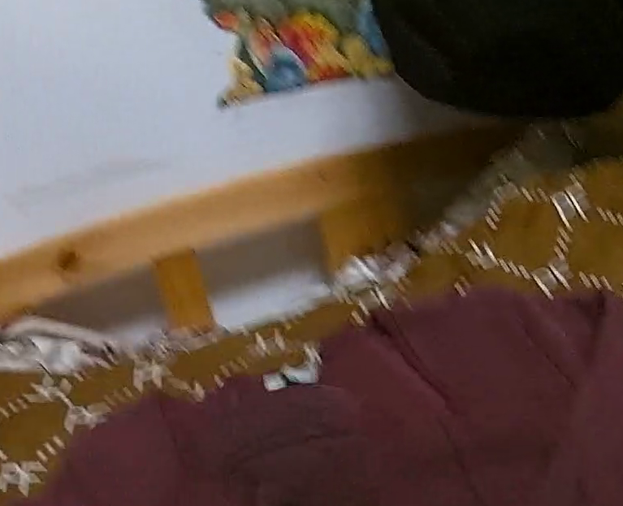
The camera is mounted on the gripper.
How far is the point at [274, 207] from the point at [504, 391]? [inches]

13.9 in

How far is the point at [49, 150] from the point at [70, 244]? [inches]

5.1 in

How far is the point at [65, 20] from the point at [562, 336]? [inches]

24.3 in

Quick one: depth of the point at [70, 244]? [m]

0.602 m

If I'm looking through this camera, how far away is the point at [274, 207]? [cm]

66.4 cm

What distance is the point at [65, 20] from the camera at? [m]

0.637 m

